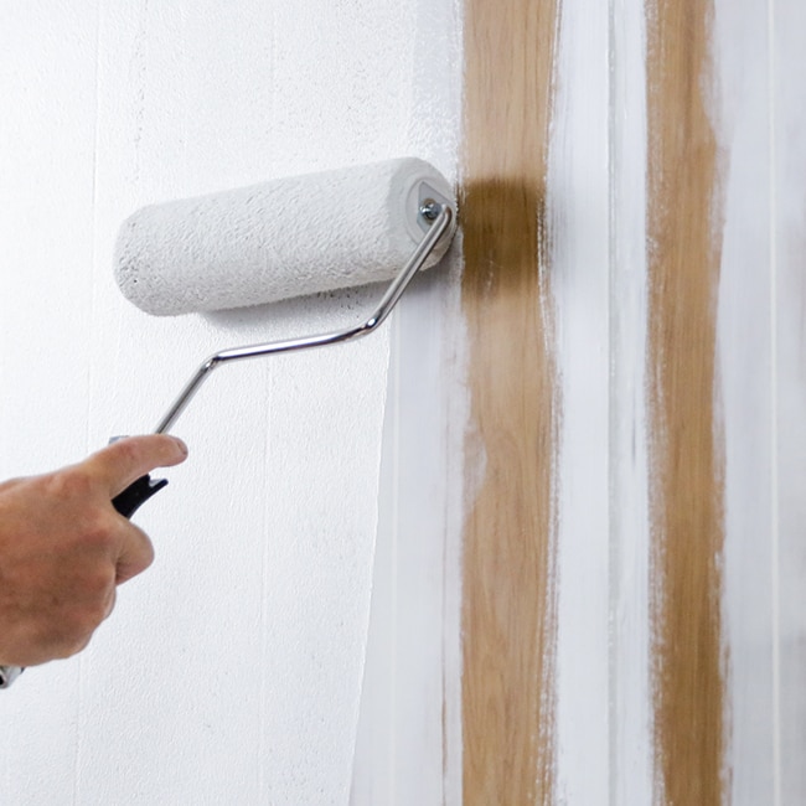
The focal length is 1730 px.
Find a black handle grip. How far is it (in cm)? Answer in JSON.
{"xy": [137, 495], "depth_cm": 119.7}
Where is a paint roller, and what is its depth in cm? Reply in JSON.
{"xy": [282, 254], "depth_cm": 125.5}
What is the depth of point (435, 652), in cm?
126.3
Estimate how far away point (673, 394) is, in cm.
117.8
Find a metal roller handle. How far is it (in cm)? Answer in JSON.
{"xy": [325, 339], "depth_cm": 120.5}
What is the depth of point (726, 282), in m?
1.165
